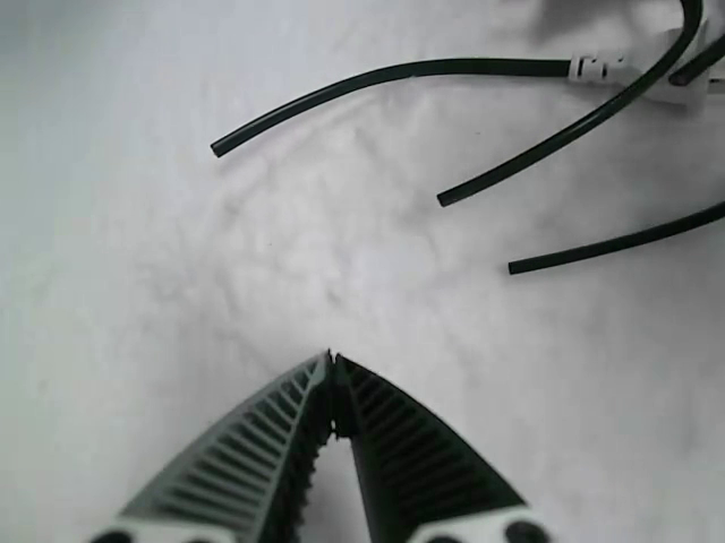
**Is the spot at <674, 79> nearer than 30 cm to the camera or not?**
Yes

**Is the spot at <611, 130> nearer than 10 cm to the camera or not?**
No

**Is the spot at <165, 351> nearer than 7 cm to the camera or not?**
No

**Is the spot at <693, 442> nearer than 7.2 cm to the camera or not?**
No

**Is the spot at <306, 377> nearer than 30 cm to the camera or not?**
Yes

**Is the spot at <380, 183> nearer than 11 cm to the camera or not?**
No

